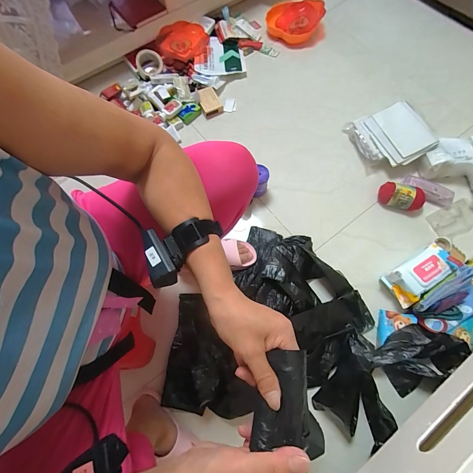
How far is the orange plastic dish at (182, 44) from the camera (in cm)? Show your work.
Opposite edges: (156, 41), (208, 41)
True size ≈ 21.4 cm
Size in pixels = 208 − 156 = 52 px
Focal length ≈ 270 px
Distance = focal length × true size ÷ size in pixels = 270 × 21.4 ÷ 52 = 111.1 cm
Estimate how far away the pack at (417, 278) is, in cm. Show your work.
Opposite edges: (393, 295), (455, 247)
True size ≈ 21.5 cm
Size in pixels = √((455 − 393)² + (295 − 247)²) = 78 px
Distance = focal length × true size ÷ size in pixels = 270 × 21.5 ÷ 78 = 74.4 cm
